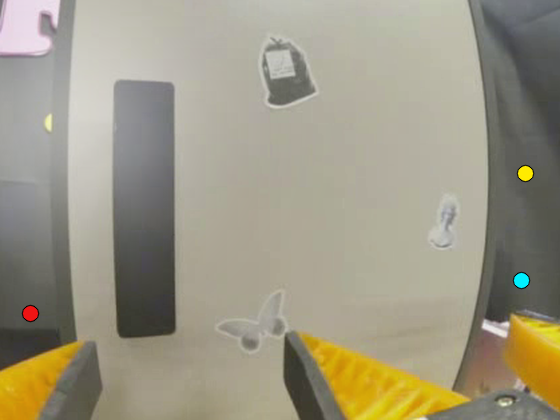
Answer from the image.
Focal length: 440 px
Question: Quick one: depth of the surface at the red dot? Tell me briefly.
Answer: 84.0 cm or so.

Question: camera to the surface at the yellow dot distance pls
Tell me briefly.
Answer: Looks like 107.6 cm.

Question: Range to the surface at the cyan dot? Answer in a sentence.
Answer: That's 103.7 cm.

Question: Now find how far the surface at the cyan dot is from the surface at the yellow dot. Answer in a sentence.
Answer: It's about 32.9 cm.

